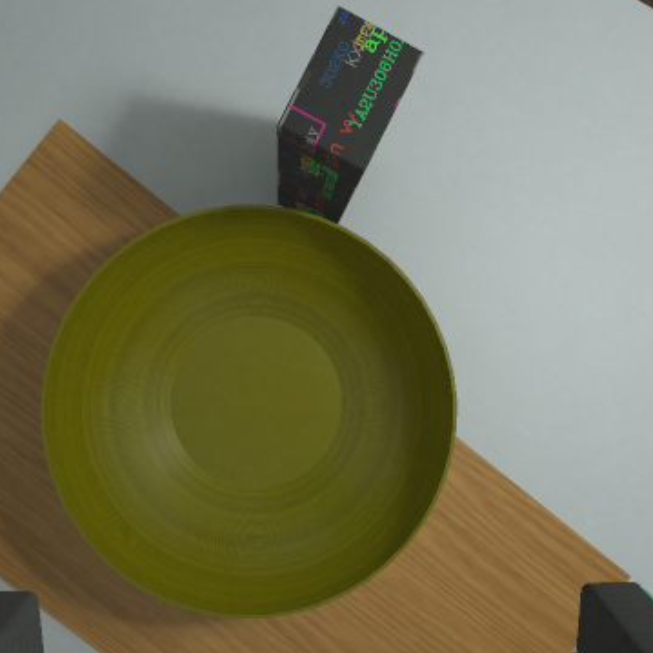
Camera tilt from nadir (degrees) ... 5 deg
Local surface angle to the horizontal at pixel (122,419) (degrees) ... 40 deg
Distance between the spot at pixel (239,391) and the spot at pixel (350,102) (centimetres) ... 20.7cm
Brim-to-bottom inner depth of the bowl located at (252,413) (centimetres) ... 6.7cm
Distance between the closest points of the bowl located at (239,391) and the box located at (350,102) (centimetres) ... 0.8cm
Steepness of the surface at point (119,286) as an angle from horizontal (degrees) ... 61 deg
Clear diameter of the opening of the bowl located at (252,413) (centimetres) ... 22.5cm
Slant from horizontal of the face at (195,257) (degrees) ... 49 deg
